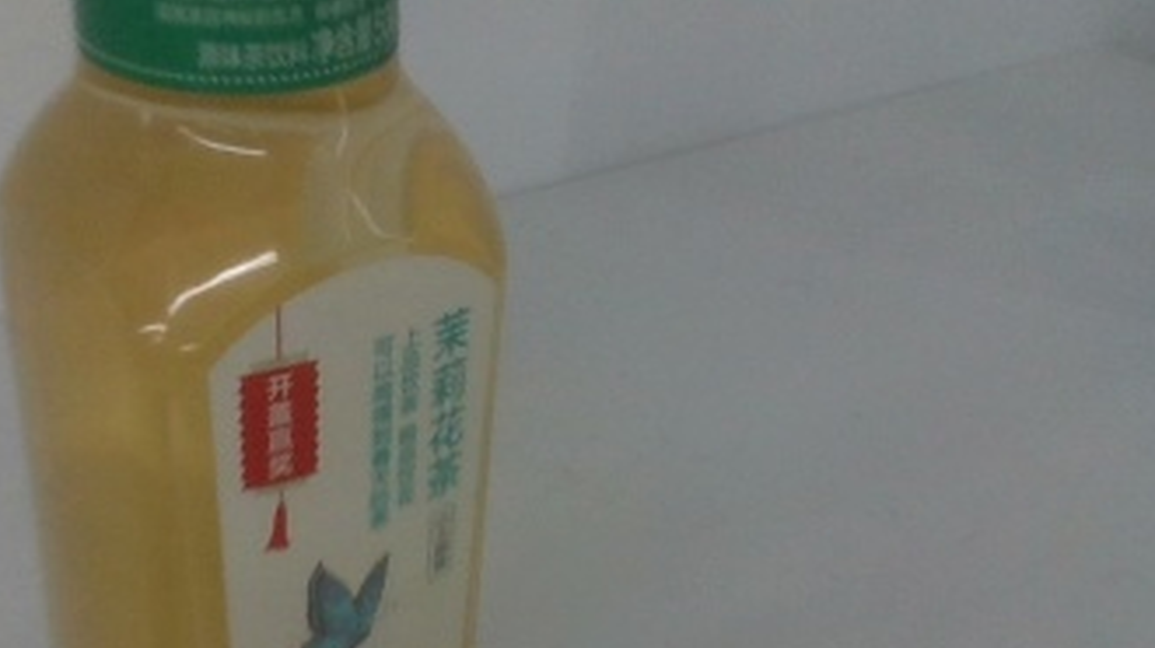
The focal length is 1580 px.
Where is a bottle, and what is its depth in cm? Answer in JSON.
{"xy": [250, 236], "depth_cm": 18.8}
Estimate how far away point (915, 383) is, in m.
0.421
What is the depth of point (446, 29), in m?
0.468
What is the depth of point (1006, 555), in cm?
36.2
